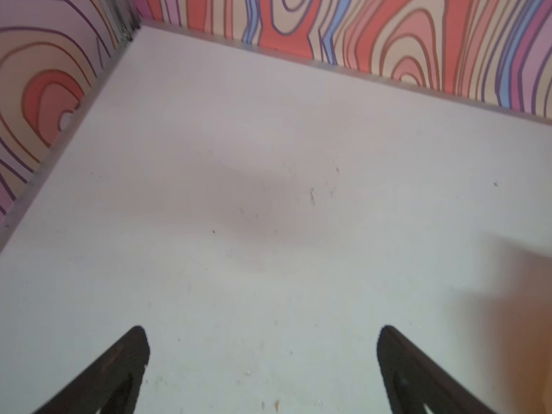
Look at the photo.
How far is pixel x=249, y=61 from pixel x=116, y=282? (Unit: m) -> Around 0.335 metres, point to point.
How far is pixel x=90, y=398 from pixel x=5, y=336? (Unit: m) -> Around 0.257 metres, point to point.
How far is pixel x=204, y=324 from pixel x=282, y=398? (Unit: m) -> Around 0.095 metres, point to point.
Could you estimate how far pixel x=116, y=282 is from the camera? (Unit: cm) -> 23.7 centimetres, roughly.
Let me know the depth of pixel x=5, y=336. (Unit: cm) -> About 20.9 centimetres from the camera.
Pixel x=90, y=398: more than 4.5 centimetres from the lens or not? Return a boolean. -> true
